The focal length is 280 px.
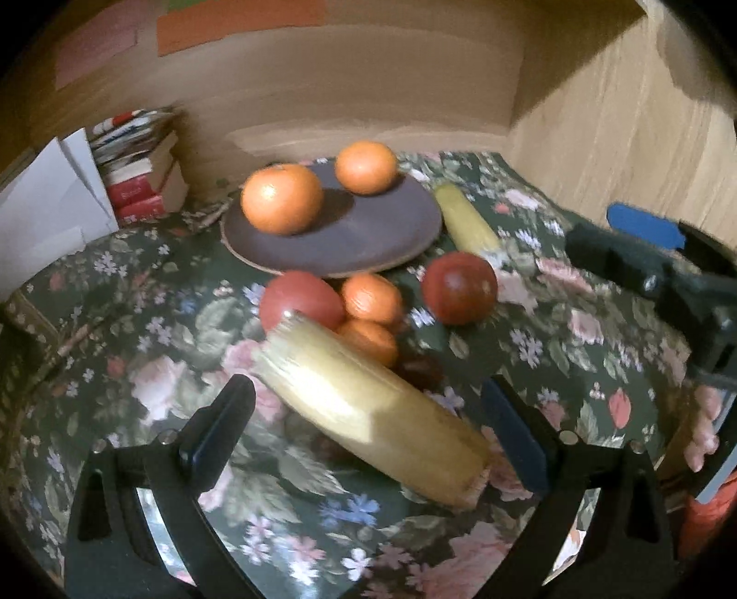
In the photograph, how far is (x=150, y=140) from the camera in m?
0.183

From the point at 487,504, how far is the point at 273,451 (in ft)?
0.351

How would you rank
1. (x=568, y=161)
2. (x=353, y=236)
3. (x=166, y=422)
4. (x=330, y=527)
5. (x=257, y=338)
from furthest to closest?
(x=568, y=161) → (x=353, y=236) → (x=257, y=338) → (x=166, y=422) → (x=330, y=527)

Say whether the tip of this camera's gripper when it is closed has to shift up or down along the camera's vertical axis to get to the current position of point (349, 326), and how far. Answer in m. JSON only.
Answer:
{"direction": "up", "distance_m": 0.020}

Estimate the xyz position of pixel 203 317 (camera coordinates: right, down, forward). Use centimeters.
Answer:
(-11.6, 1.4, 17.6)

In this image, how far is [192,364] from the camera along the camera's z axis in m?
0.151

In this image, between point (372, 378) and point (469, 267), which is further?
point (469, 267)

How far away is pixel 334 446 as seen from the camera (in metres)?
0.124

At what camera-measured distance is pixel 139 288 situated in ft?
0.617

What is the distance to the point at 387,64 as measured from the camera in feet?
0.901

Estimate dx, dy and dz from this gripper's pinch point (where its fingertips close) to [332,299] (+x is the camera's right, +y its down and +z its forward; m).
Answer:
(-0.019, -0.034, 0.021)

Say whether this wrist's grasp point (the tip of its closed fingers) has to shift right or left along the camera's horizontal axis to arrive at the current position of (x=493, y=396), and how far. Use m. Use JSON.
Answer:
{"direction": "right", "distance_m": 0.045}

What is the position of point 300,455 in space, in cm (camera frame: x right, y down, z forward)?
(-3.3, 7.6, 12.0)

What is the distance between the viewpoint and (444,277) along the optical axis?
0.516 ft

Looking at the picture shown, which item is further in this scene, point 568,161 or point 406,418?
point 568,161

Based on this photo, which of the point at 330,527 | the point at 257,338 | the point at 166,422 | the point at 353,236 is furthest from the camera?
the point at 353,236

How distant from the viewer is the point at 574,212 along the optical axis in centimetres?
31.1

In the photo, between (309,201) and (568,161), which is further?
(568,161)

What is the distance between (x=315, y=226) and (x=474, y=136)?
0.330 meters

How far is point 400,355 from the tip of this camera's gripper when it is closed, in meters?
0.027

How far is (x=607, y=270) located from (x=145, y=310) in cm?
28.3

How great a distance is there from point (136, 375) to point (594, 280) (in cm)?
38.4

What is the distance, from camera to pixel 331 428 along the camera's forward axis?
0.098 metres

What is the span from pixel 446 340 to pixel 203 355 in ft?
0.504

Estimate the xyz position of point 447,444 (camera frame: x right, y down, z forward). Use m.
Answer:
(0.029, 0.053, 0.090)

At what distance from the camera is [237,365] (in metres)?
0.154
